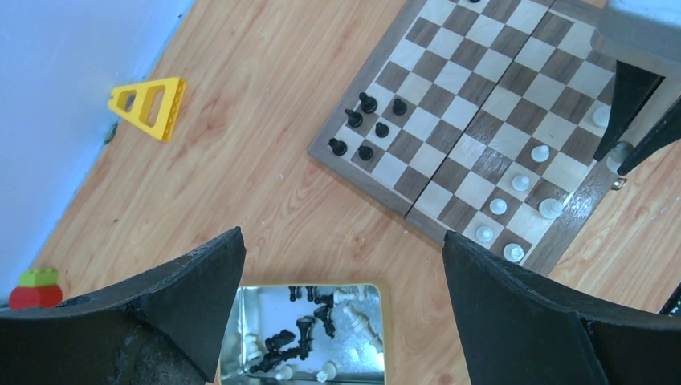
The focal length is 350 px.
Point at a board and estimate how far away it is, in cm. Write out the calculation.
Position in the image: (490, 66)
Edge pixels: (380, 42), (603, 193)
Span in the image = sqrt((603 - 380)^2 + (193 - 42)^2) = 269 px
Real span ≈ 28.3 cm
Distance = focal length * real span / span in the image = 350 * 28.3 / 269 = 36.8 cm
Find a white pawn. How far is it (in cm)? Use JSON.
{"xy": [540, 151], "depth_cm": 33.9}
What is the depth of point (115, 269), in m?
0.510
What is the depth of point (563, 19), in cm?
35.5
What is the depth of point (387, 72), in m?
0.403
